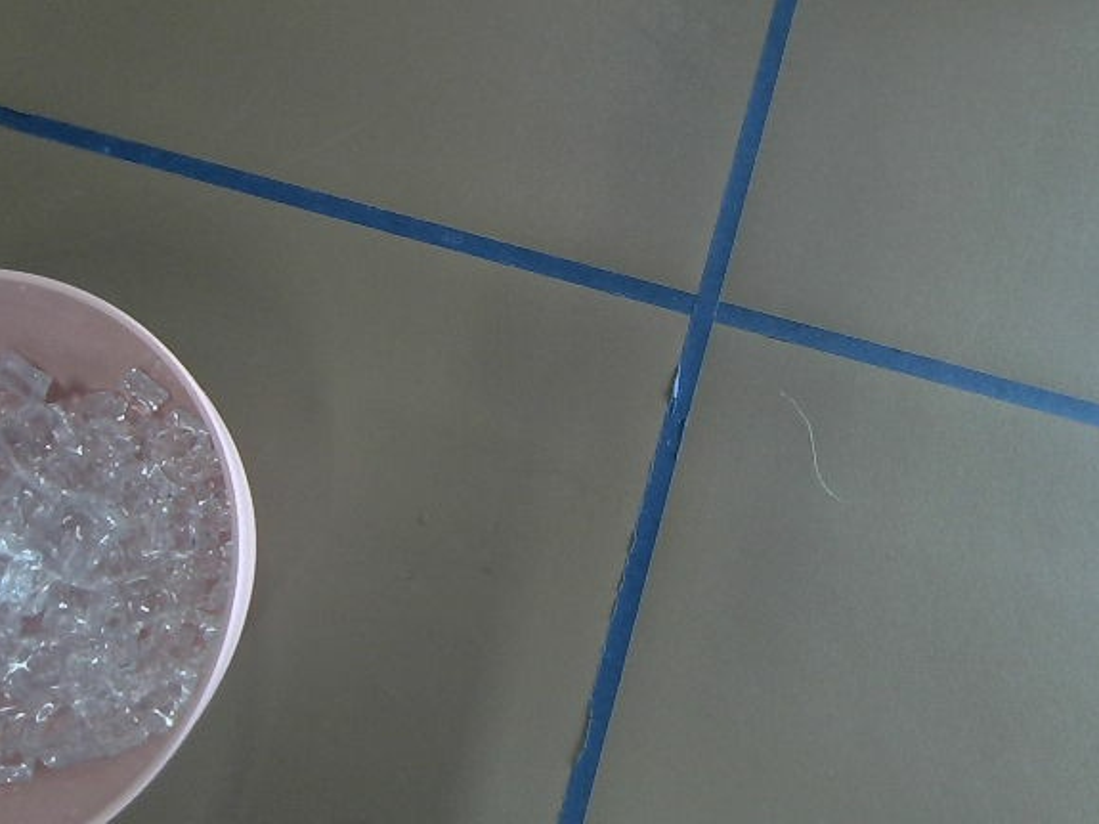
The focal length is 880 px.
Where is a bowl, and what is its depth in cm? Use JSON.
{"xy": [73, 335], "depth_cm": 33.3}
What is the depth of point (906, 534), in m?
0.387
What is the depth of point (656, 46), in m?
0.425
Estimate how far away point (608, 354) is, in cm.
39.9
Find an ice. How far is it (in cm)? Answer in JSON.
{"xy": [90, 498], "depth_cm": 34.2}
